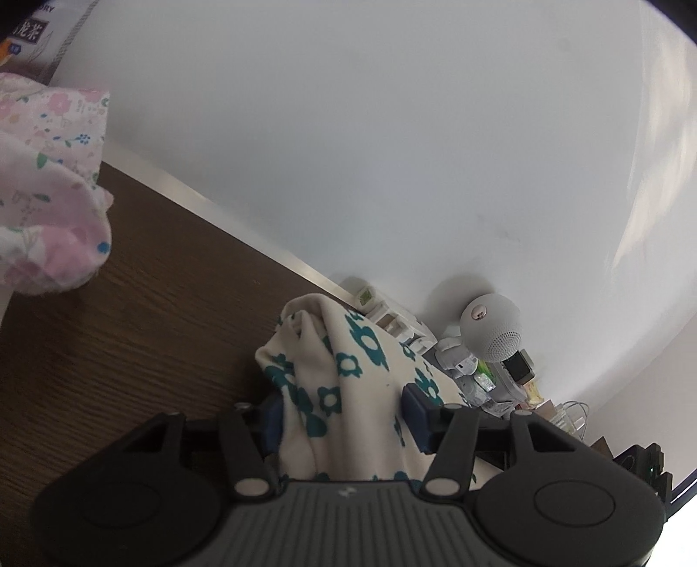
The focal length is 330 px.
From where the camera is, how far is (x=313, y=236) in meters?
0.284

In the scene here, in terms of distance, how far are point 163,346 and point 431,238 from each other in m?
0.266

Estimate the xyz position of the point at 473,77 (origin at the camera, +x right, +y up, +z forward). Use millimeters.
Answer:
(106, 201, 203)

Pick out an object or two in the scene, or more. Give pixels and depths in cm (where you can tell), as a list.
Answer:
- dark brown wood-grain table [152,305]: 14.4 cm
- pink floral garment [47,183]

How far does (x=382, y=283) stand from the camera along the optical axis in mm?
343

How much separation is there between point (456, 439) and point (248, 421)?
0.065 meters

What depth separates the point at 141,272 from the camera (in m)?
0.150

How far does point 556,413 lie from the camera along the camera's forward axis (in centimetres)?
47.6

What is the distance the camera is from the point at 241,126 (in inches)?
7.86

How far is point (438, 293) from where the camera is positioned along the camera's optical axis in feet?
1.222

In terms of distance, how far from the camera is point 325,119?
21.3 centimetres

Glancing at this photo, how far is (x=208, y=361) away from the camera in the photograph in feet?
0.498

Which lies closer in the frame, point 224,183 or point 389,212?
point 224,183

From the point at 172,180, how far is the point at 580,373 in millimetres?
950

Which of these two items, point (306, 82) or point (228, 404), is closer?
point (228, 404)

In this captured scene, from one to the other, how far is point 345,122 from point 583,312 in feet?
1.790

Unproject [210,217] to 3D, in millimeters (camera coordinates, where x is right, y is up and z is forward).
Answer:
(-112, 80, 239)

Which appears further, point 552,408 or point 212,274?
point 552,408
